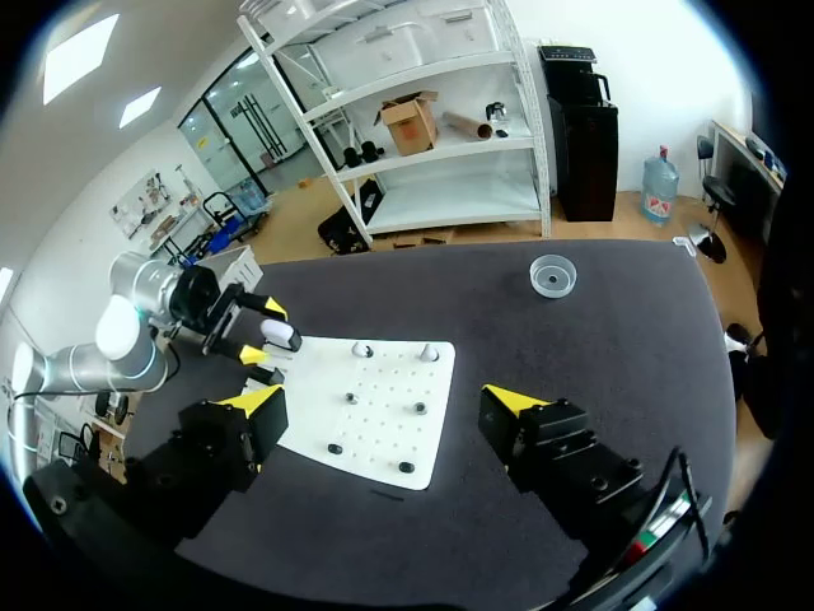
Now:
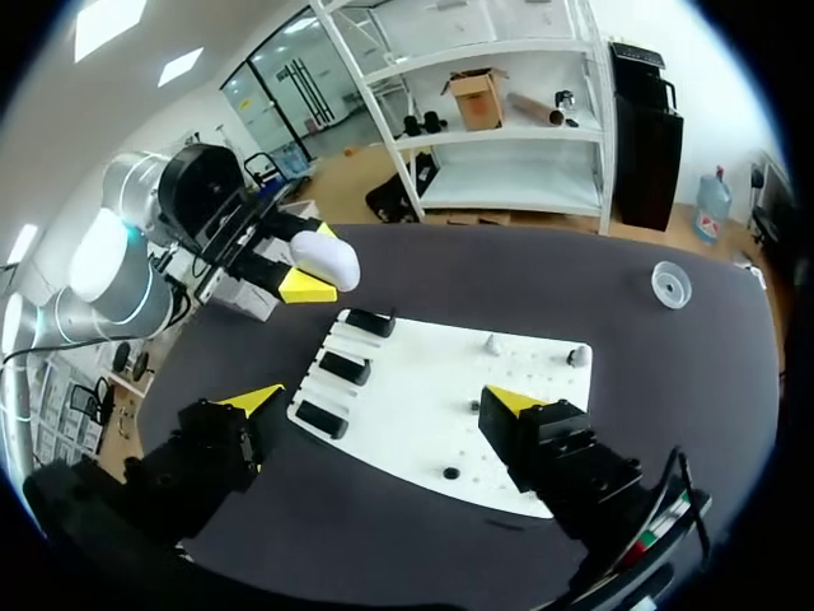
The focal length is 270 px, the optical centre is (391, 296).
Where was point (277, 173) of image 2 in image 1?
[235, 211]
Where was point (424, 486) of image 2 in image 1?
[320, 462]
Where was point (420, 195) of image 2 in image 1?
[366, 222]
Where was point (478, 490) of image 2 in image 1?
[358, 463]
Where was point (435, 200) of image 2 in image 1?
[381, 225]
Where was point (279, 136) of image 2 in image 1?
[235, 173]
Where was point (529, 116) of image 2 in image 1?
[461, 133]
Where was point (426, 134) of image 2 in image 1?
[365, 163]
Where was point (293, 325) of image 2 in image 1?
hidden
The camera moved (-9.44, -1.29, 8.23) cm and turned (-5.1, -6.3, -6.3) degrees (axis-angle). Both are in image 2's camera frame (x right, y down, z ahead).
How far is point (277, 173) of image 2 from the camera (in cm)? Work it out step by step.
In image 1: (235, 211)
Lens distortion: too large to triangulate
Depth: about 297.5 cm
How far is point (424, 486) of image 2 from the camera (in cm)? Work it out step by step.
In image 1: (320, 462)
Lens distortion: too large to triangulate
Depth: about 18.6 cm
